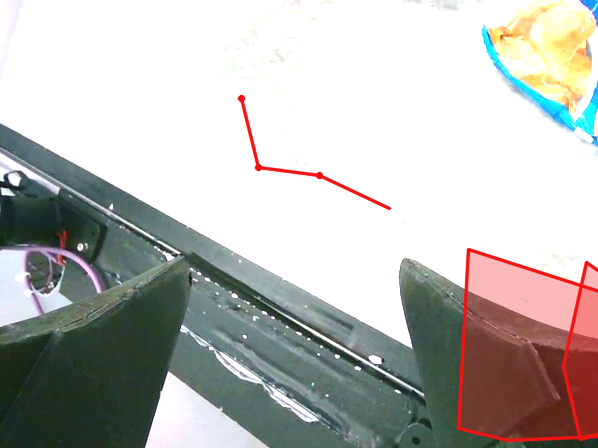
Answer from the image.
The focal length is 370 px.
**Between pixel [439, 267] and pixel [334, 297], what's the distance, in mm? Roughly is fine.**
roughly 97 mm

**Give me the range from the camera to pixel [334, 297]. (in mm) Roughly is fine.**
roughly 335 mm

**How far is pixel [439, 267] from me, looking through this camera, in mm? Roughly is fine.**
roughly 298 mm

